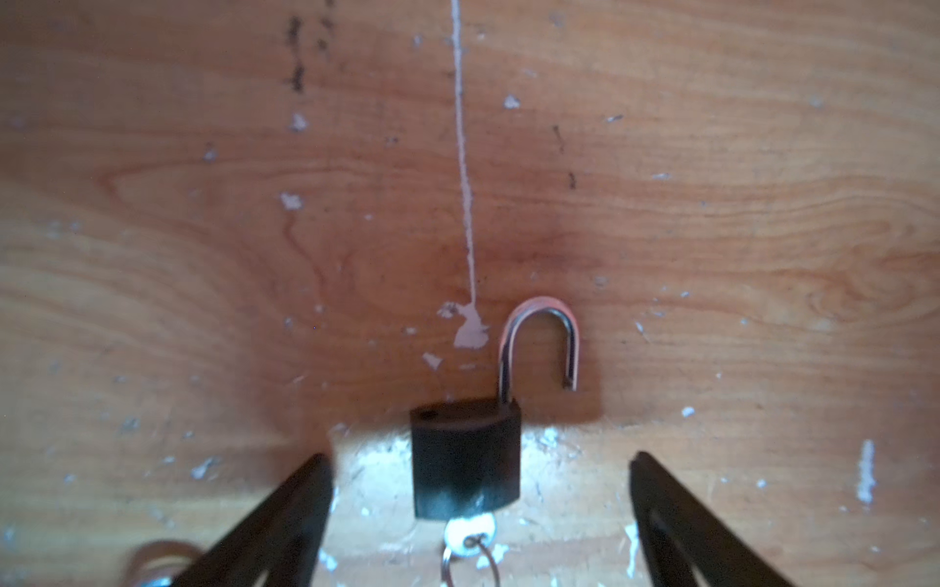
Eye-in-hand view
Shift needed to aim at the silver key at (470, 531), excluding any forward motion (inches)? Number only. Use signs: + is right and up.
(-0.1, -1.2)
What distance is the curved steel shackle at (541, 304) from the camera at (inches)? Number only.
3.9
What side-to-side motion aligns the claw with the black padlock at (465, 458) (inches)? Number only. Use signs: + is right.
-0.1
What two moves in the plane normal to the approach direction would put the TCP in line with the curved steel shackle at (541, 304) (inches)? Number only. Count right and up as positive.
(0.8, 1.5)
